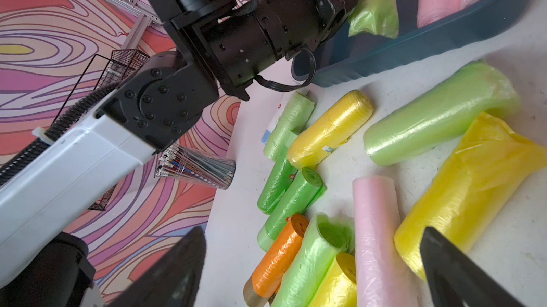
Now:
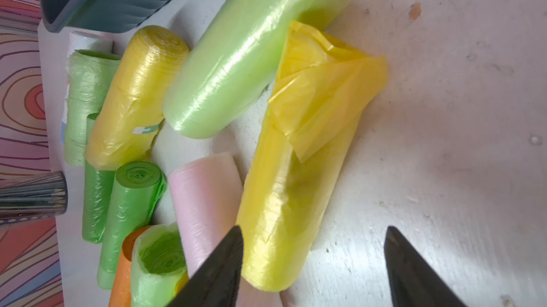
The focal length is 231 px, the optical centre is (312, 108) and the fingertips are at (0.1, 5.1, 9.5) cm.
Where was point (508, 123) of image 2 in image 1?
out of view
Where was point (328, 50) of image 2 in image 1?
[509, 133]
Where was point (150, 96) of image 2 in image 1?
[342, 129]
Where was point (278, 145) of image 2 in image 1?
[458, 178]
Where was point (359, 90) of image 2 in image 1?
[525, 163]
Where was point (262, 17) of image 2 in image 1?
[459, 105]
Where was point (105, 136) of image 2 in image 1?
[306, 145]
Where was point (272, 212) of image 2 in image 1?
[444, 219]
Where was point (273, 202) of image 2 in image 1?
[446, 213]
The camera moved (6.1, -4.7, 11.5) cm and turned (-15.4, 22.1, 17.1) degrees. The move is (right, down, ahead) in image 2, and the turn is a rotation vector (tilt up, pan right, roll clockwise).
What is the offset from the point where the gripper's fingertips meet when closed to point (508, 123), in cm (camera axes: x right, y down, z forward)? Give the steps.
Match in image 1: out of view, so can't triangulate
Depth by eye ≈ 10.4 cm
Right of the camera = (x − centre x) × depth / focal length = (508 − 312) × 10.4 / 231 = 8.8 cm
Down from the camera = (y − centre y) × depth / focal length = (123 − 108) × 10.4 / 231 = 0.7 cm
Offset = (right, down, depth) − fingertips = (8.8, 0.7, 10.4) − (0.1, 5.1, 9.5) = (8.7, -4.4, 0.9) cm
Would the fingertips close on that exact spot? no
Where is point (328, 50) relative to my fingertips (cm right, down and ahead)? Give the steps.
Match in image 1: (509, 133)
Lens distortion: small
Corrected for the turn = (509, 133) rotated by (15.4, -22.1, -17.1) degrees = (384, 34)
Shift in x = 384 − 328 = 56 px
Pixels from centre = 384 − 312 = 72 px
Depth = (focal length × move right − pixels from centre × move ahead) / shift = (231 × 6.1 − 72 × 11.5) / 56 = (1409.1 − 828) / 56 = 581.1 / 56 = 10.4 cm
Right of the camera = (x − centre x) × depth / focal length = (328 − 312) × 10.4 / 231 = 0.7 cm
Down from the camera = (y − centre y) × depth / focal length = (50 − 108) × 10.4 / 231 = -2.6 cm
Offset = (right, down, depth) − fingertips = (0.7, -2.6, 10.4) − (0.1, 5.1, 9.5) = (0.6, -7.7, 0.9) cm
Would the fingertips close on that exact spot? no
